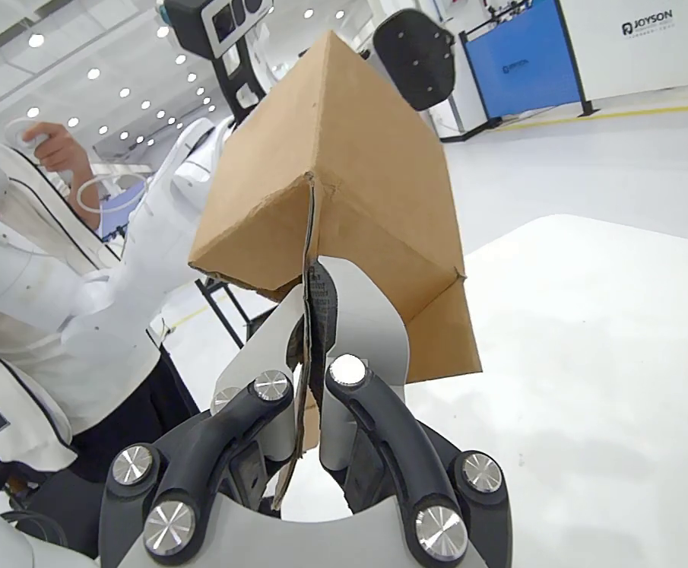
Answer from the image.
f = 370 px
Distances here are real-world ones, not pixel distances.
The vector from point 651,559 to point 686,74 has a length of 3467 millimetres.
In this photo, of point 311,18 and point 409,268, the more distant one is point 311,18.
The photo places point 686,74 at a depth of 2450 millimetres.
Taking depth into account, point 523,468 and point 409,268 are 260 millimetres apart.
The segment joining point 648,351 and point 584,232 has a length of 280 millimetres.
Of point 648,351 and point 651,559, the camera is closer to point 651,559.
Point 584,232 lies at roughly 592 millimetres from the camera.
Point 523,468 lies at roughly 326 millimetres from the camera.
